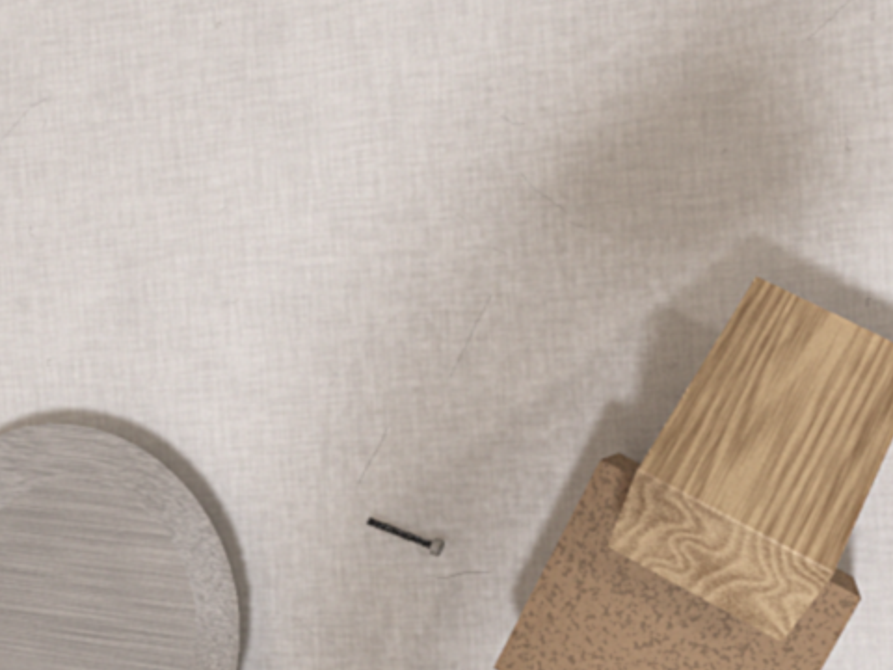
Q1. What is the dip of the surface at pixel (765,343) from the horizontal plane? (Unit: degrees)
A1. 42

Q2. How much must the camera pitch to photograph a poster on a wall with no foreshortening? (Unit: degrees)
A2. 73

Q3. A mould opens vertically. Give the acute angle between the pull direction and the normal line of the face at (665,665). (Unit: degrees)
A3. 0

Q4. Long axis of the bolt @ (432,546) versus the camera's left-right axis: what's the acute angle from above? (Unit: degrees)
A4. 19

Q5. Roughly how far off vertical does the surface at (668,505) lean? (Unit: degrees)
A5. 42

